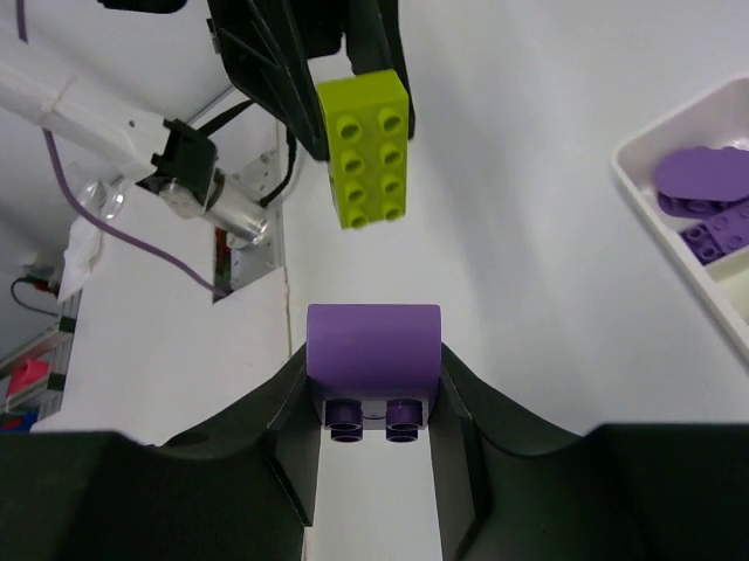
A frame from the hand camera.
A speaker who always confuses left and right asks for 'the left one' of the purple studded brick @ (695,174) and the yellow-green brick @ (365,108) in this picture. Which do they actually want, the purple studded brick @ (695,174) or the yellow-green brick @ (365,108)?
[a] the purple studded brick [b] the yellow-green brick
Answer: a
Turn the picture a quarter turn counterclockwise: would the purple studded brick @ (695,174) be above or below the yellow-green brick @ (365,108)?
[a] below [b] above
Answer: b
